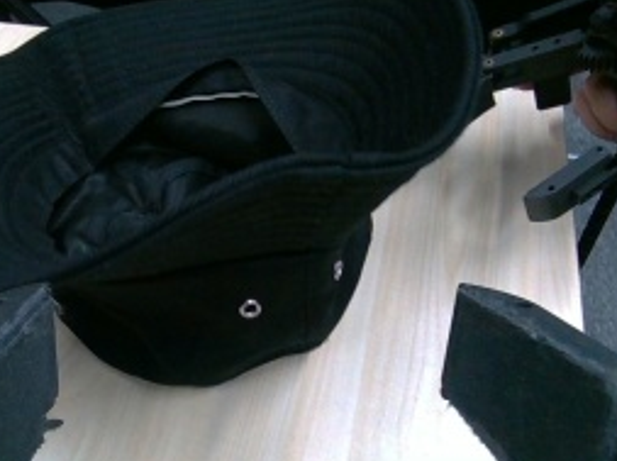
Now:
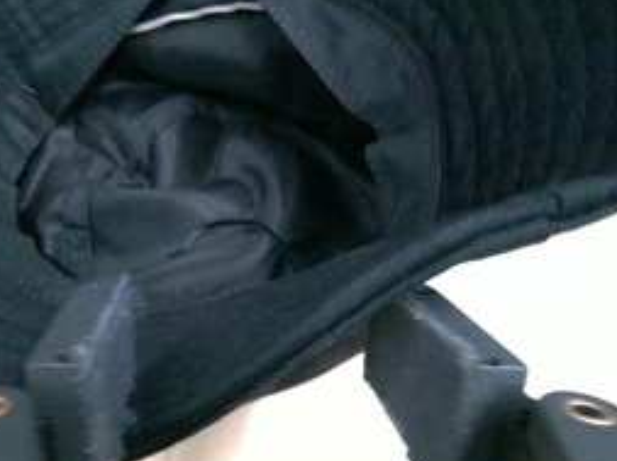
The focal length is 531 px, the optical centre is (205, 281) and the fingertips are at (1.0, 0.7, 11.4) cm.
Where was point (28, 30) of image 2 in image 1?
[85, 98]
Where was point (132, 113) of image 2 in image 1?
[153, 166]
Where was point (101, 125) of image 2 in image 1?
[128, 174]
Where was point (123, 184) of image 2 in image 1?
[136, 217]
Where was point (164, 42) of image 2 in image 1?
[185, 116]
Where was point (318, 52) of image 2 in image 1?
[290, 126]
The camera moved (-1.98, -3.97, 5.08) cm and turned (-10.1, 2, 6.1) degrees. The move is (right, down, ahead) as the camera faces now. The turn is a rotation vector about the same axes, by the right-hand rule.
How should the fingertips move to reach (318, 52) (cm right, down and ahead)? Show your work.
Same point in image 1: (290, 126)
Lens distortion: small
Without the rotation = (290, 126) rotated by (10.1, -2, -6.1) degrees = (253, 11)
Parallax in x = 253 - 318 = -65 px
Pixels from centre = 253 - 205 = 48 px
Depth = (focal length * move right - pixels from centre * move ahead) / parallax = (531 * (-1.98) - 48 * 5.08) / (-65) = (-1051.38 - 243.84) / (-65) = -1295.22 / (-65) = 19.9 cm
Right of the camera = (x - centre x) * depth / focal length = (318 - 205) * 19.9 / 531 = 4.2 cm
Down from the camera = (y - centre y) * depth / focal length = (52 - 281) * 19.9 / 531 = -8.6 cm
From the fingertips = (right, down, depth) - fingertips = (4.2, -8.6, 19.9) - (1.0, 0.7, 11.4) = (3.2, -9.3, 8.5) cm
Would the fingertips close on that exact spot? no
